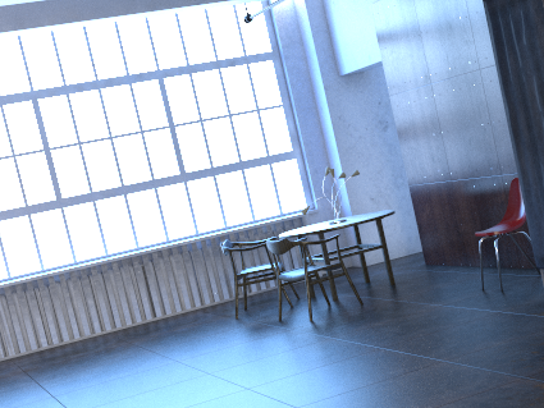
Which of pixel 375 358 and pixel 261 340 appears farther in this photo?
pixel 261 340

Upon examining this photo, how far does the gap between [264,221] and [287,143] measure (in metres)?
1.11

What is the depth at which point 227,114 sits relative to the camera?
15.0m

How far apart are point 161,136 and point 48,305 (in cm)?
252

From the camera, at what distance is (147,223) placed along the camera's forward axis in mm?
14607

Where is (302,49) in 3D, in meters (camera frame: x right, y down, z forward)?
(0.41, -2.04, 15.18)

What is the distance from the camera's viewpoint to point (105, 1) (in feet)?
42.0

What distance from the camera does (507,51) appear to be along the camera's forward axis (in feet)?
28.7

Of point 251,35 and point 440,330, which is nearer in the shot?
point 440,330

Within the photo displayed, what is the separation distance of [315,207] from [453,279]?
3.81 metres

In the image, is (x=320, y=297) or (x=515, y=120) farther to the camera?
(x=320, y=297)

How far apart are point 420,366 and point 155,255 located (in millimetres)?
6960

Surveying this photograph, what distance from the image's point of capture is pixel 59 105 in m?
14.3

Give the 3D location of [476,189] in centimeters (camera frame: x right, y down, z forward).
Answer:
(216, -16, 1193)

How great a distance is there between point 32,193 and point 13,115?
942 millimetres

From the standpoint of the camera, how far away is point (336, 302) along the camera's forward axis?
1206 centimetres

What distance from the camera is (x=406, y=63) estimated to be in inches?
507

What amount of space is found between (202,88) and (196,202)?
1.45 metres

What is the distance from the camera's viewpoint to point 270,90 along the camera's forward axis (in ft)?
49.7

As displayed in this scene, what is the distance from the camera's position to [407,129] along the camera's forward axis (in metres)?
13.2

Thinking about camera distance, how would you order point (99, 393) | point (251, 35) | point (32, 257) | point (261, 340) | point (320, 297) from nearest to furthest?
point (99, 393) → point (261, 340) → point (320, 297) → point (32, 257) → point (251, 35)

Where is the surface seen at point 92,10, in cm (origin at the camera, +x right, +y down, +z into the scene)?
(-188, -206, 1276)

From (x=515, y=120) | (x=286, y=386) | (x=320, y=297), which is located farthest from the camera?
(x=320, y=297)
